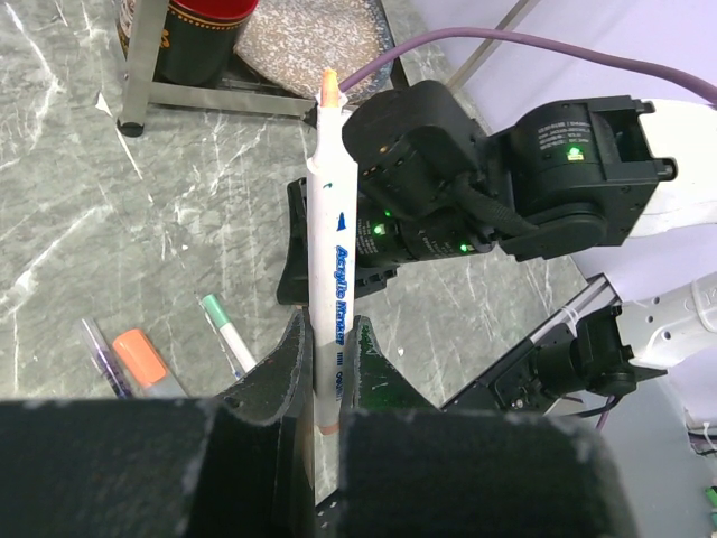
### Tell me which of the surface at (477, 314) and the surface at (27, 20) is more distant from the lens.
the surface at (477, 314)

### Under 100 centimeters from the camera, the surface at (464, 325)?
yes

### What depth does the camera see the surface at (149, 161) at?
41.6 centimeters

### Note to self: check how much farther the surface at (443, 353) is from the camera than the surface at (20, 241).
17.3 centimeters

### The surface at (291, 187) — depth?
34.3 centimeters

